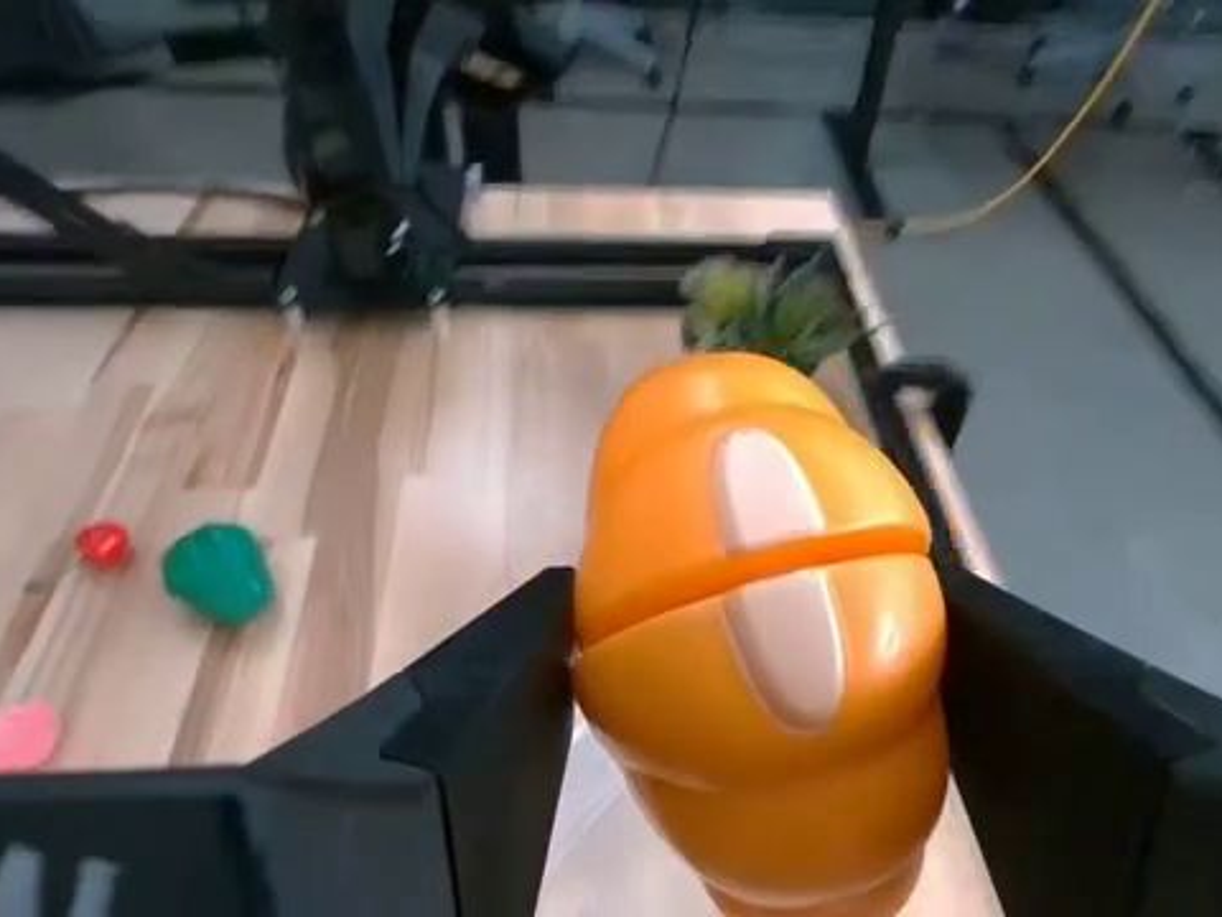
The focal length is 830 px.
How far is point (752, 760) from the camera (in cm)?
7.9
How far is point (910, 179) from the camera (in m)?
2.69
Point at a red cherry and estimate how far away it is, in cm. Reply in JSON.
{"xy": [100, 538], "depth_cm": 44.9}
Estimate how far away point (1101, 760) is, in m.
0.07
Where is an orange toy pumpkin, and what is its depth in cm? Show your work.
Position in the image: (757, 594)
Edge pixels: (579, 635), (943, 635)
Size in the image = 943 - 579 = 364 px
Physical size ≈ 3.8 cm
Depth = focal length × physical size / size in the image = 830 × 3.8 / 364 = 8.7 cm
